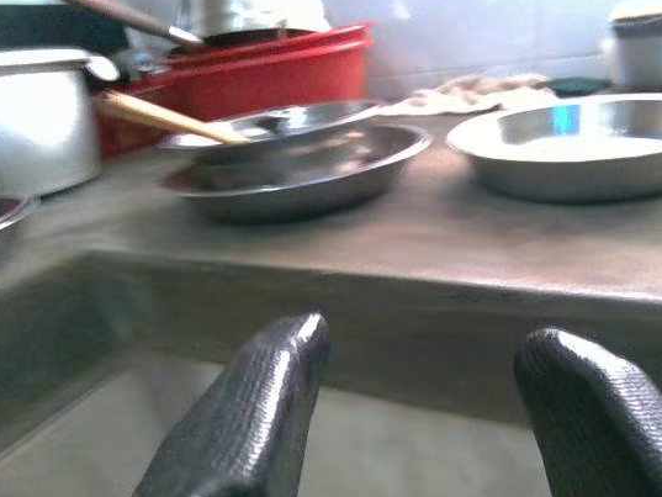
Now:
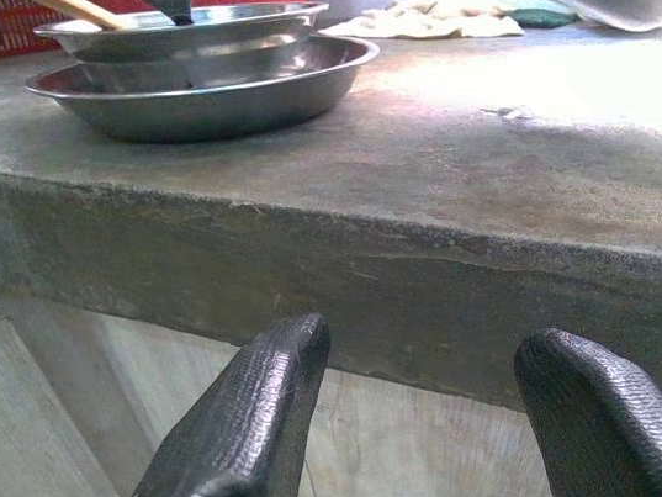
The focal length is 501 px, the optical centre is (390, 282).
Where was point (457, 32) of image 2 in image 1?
[498, 106]
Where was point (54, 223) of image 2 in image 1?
[177, 292]
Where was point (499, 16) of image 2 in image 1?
[537, 87]
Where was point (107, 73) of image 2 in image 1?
[216, 172]
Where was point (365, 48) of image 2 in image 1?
[417, 136]
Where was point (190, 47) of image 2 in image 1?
[279, 150]
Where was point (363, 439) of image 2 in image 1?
[426, 473]
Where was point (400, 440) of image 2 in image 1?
[459, 473]
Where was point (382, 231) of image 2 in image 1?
[435, 290]
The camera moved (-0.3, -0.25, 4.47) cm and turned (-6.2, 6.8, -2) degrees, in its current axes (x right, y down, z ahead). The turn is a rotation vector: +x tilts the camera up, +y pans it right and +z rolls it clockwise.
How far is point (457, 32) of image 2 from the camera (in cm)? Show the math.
Match in image 1: (498, 106)
Lens distortion: small
Corrected for the turn = (498, 106) rotated by (6.2, -6.8, 2) degrees = (448, 50)
Shift in y = 50 − 32 = 18 px
Pixels from centre = 50 − 282 = -232 px
Depth = (focal length × move down − pixels from centre × move ahead) ÷ shift = (501 × (-0.25) − (-232) × 4.47) ÷ 18 = (-125.25 − (-1037.04)) ÷ 18 = 911.79 ÷ 18 = 50.7 cm
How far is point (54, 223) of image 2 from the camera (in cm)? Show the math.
Match in image 1: (177, 292)
Lens distortion: small
Corrected for the turn = (177, 292) rotated by (6.2, -6.8, 2) degrees = (102, 228)
Shift in x = 102 − 54 = 48 px
Pixels from centre = 102 − 390 = -288 px
Depth = (focal length × move right − pixels from centre × move ahead) ÷ shift = (501 × (-0.3) − (-288) × 4.47) ÷ 48 = (-150.3 − (-1287.36)) ÷ 48 = 1137.06 ÷ 48 = 23.7 cm
